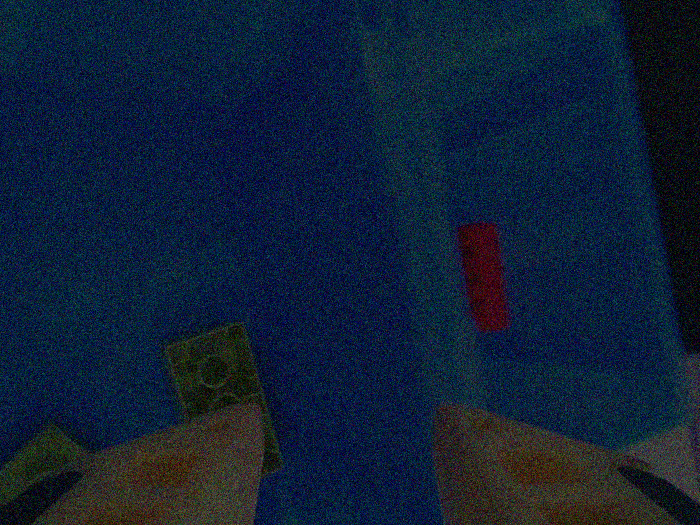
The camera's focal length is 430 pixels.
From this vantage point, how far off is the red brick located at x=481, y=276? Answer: 25.0 cm
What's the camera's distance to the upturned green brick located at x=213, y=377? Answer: 17.6 cm
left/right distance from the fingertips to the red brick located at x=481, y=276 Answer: 8.0 cm to the right
